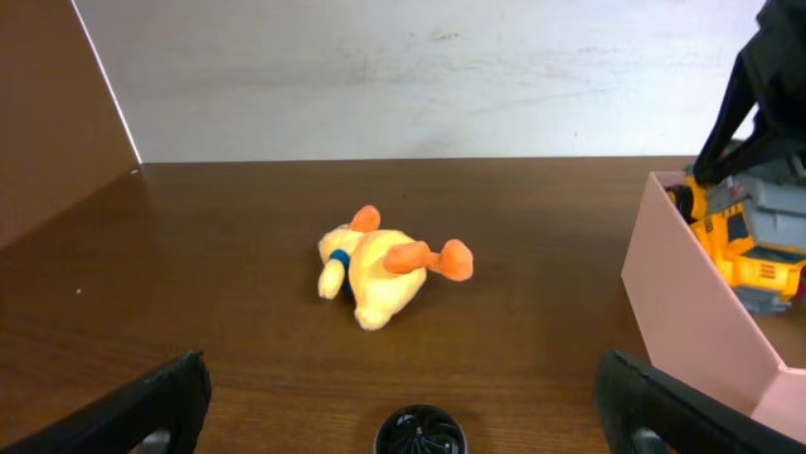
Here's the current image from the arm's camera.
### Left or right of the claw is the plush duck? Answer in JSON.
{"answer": "left"}

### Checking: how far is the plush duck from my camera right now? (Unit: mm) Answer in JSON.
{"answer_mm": 319}

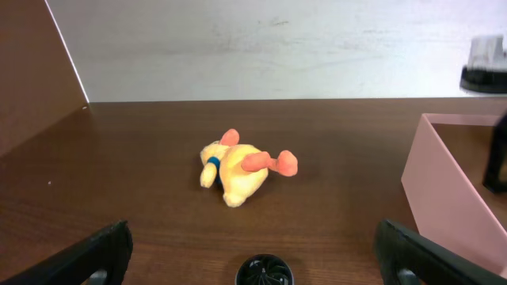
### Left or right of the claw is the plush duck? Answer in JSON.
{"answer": "left"}

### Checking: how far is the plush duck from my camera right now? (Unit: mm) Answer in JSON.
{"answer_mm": 319}

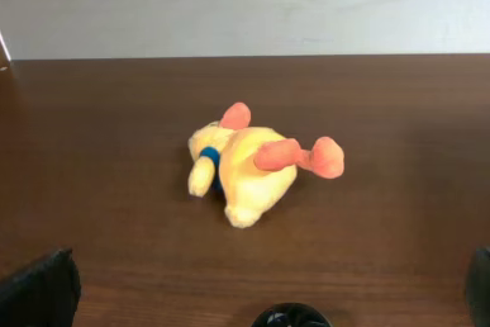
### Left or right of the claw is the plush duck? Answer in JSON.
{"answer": "left"}

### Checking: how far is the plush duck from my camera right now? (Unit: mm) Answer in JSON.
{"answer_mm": 319}

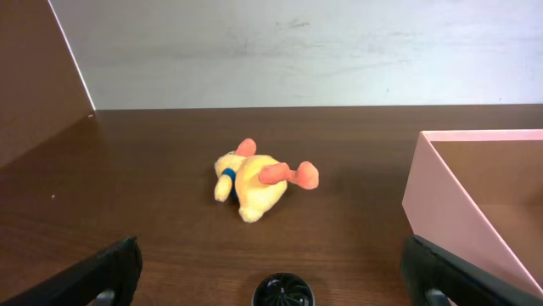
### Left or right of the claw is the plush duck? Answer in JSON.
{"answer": "left"}

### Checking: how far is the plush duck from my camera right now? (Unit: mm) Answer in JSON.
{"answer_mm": 319}

